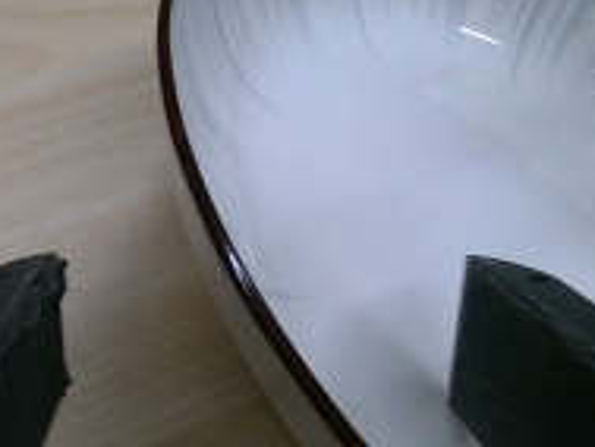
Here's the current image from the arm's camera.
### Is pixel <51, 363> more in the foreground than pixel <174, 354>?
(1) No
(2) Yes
(2)

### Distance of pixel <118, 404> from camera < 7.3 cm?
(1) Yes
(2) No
(2)

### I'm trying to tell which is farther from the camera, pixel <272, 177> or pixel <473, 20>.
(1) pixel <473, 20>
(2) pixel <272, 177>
(1)

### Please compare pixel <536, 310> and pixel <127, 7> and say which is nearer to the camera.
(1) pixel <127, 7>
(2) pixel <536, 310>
(2)

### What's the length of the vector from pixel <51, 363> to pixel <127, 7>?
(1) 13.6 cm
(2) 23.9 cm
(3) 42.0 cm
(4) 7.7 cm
(1)

